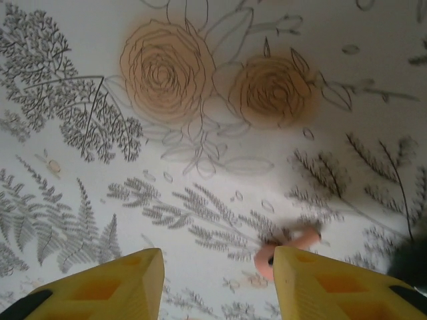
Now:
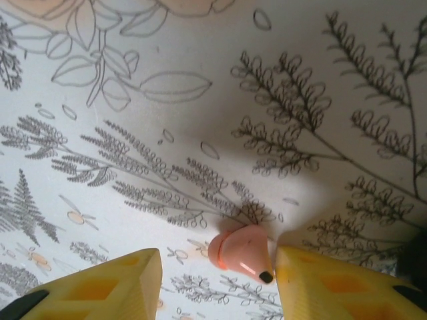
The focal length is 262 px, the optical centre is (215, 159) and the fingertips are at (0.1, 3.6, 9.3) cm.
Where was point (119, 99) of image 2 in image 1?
[208, 171]
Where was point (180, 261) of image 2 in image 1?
[232, 290]
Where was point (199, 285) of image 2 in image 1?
[246, 312]
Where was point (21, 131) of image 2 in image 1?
[125, 187]
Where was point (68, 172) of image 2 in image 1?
[154, 217]
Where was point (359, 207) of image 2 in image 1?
[373, 247]
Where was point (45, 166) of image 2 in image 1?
[136, 212]
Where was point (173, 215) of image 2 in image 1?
[233, 251]
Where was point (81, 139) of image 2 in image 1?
[172, 194]
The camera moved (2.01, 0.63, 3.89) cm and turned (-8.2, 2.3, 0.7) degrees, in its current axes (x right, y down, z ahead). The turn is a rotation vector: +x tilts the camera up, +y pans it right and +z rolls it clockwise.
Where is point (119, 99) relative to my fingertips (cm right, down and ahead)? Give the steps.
In image 1: (208, 171)
Lens distortion: small
Without the rotation = (208, 171) rotated by (8.2, -2.3, -0.7) degrees = (197, 134)
Disparity in x = 197 - 119 = 78 px
Pixels from centre = 197 - 215 = -18 px
Depth = (focal length * move right - pixels from centre * move ahead) / disparity = (262 * 2.01 - (-18) * 3.89) / 78 = (526.62 - (-70.02)) / 78 = 596.64 / 78 = 7.6 cm
Right of the camera = (x - centre x) * depth / focal length = (119 - 215) * 7.6 / 262 = -2.8 cm
Down from the camera = (y - centre y) * depth / focal length = (99 - 159) * 7.6 / 262 = -1.7 cm
Offset = (right, down, depth) - fingertips = (-2.8, -1.7, 7.6) - (0.1, 3.6, 9.3) = (-2.9, -5.3, -1.7) cm
Between the fingers? no
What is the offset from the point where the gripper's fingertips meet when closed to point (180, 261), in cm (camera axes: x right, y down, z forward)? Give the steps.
In image 1: (232, 290)
Lens distortion: small
Without the rotation = (232, 290) rotated by (8.2, -2.3, -0.7) degrees = (222, 246)
Disparity in x = 222 - 180 = 42 px
Pixels from centre = 222 - 215 = 7 px
Depth = (focal length * move right - pixels from centre * move ahead) / disparity = (262 * 2.01 - 7 * 3.89) / 42 = (526.62 - 27.23) / 42 = 499.39 / 42 = 11.9 cm
Right of the camera = (x - centre x) * depth / focal length = (180 - 215) * 11.9 / 262 = -1.6 cm
Down from the camera = (y - centre y) * depth / focal length = (261 - 159) * 11.9 / 262 = 4.6 cm
Offset = (right, down, depth) - fingertips = (-1.6, 4.6, 11.9) - (0.1, 3.6, 9.3) = (-1.7, 1.0, 2.6) cm
Between the fingers? no
